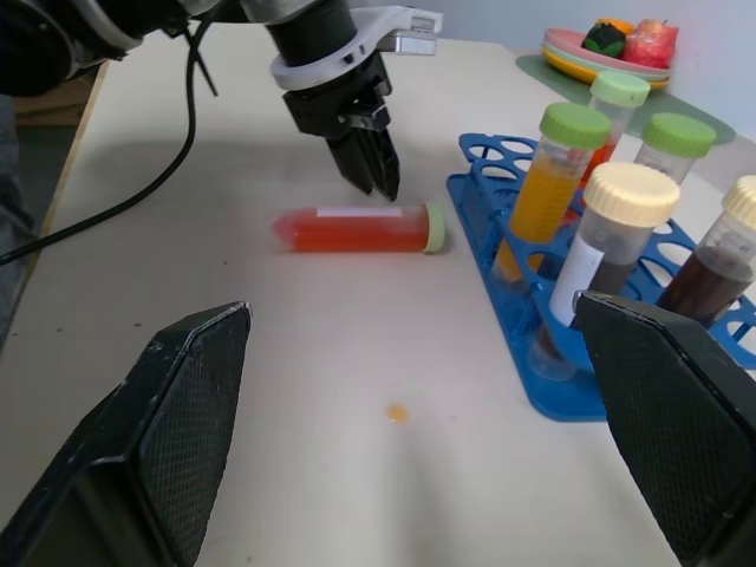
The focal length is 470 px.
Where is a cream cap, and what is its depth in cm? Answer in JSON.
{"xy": [631, 194], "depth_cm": 17.7}
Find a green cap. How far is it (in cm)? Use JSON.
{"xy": [683, 136], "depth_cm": 24.1}
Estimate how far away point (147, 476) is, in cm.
5.8
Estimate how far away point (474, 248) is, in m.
0.332
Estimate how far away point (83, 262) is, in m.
0.279
